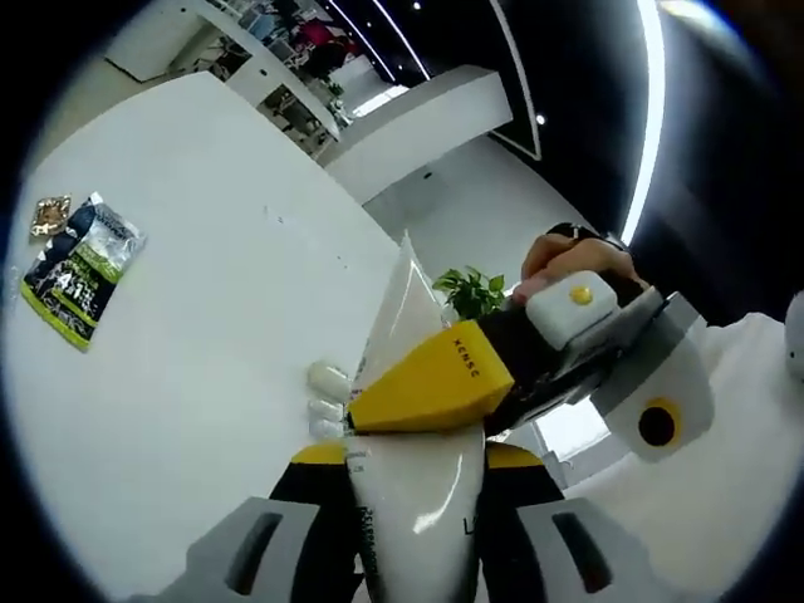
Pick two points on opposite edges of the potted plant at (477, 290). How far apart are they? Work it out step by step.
Physical span: about 25.8 cm
Endpoints: (447, 296), (502, 287)
Span in the image = sqrt((502 - 447)^2 + (296 - 287)^2) = 56 px
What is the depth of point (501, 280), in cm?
114.5
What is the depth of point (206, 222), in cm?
28.0
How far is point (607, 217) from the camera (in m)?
2.254
